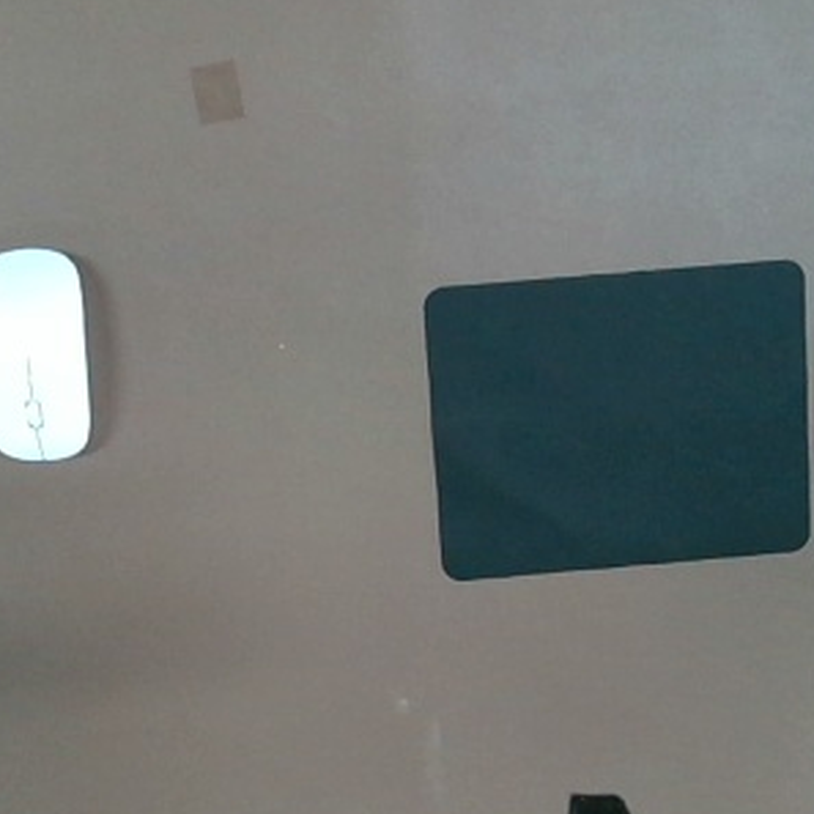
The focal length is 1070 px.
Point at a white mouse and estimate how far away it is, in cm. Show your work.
Location: (28, 311)
Endpoints: (23, 249), (38, 460)
Size in the image = √((38 − 23)² + (460 − 249)²) = 212 px
True size ≈ 11.2 cm
Depth = focal length × true size / size in the image = 1070 × 11.2 / 212 = 56.5 cm
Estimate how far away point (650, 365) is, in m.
0.576
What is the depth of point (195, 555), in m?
0.589
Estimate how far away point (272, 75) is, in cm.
54.8
